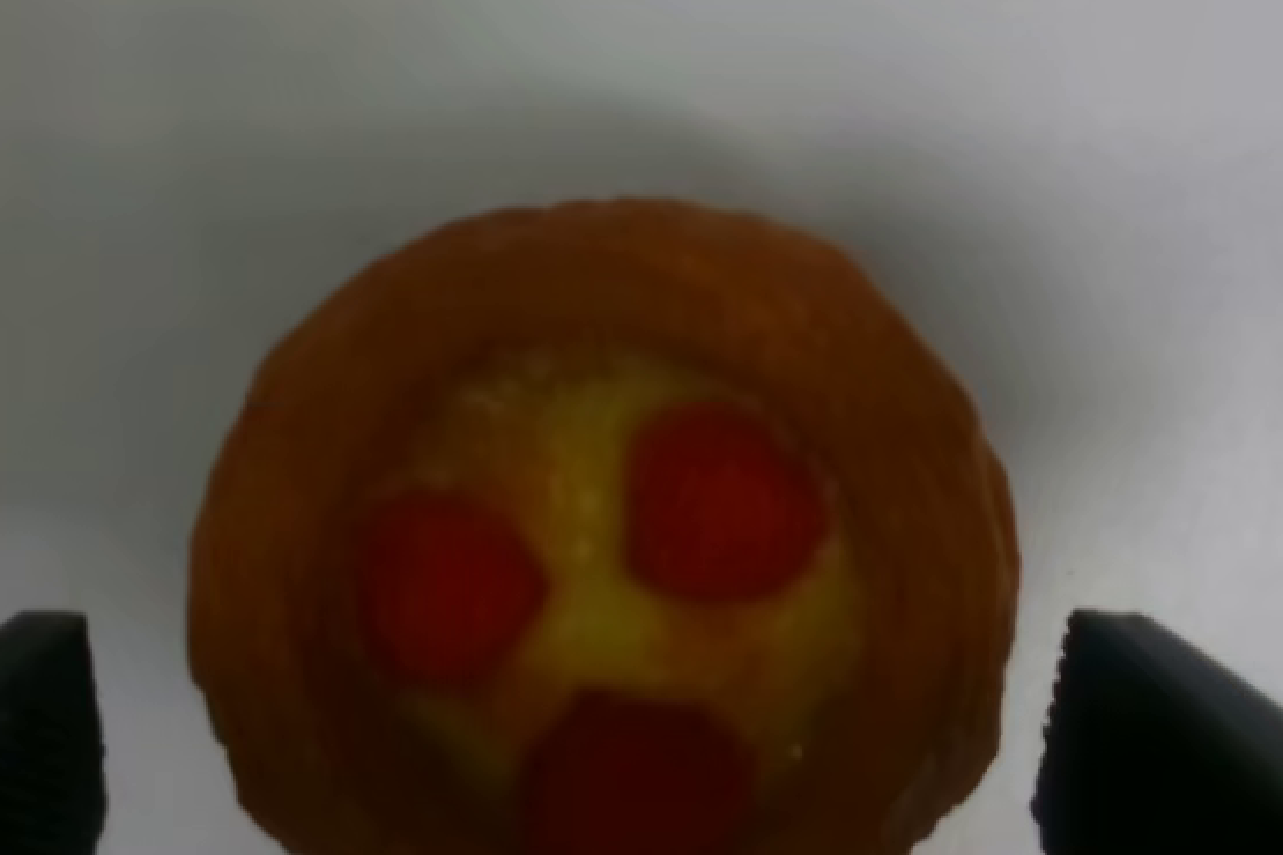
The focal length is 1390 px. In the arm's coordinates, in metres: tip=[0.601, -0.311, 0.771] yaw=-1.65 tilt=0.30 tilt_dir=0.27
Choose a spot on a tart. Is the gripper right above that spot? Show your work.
Tart: at (599, 562)
Spot straight below the gripper: (592, 730)
Error right in the image ≈ 0.001 m
Error up in the image ≈ 0.015 m
Image right, in the arm's axes = (cos(yaw), sin(yaw)) = (cos(-1.65), sin(-1.65)) = (-0.079, -0.997)
Image up, in the arm's axes = (-sin(yaw), cos(yaw)) = (0.997, -0.079)
Move = error right · image right + error up · image up = 0.001 · (-0.079, -0.997) + 0.015 · (0.997, -0.079) = (0.015, -0.002) m
New position = tip + move = (0.601, -0.311) + (0.015, -0.002) = (0.616, -0.313) m
Distance to move = √(0.015² + (-0.002)²) = 0.015 m
Lined up (within 0.02 m)? 0.015 < 0.02, so yes
